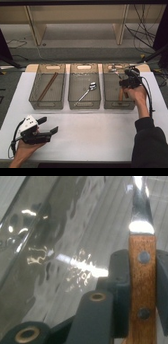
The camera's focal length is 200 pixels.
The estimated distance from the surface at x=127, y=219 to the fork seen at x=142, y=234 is 13 centimeters.
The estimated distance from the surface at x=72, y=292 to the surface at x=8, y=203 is 15 centimeters.
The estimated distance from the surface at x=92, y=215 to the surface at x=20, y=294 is 11 centimeters.
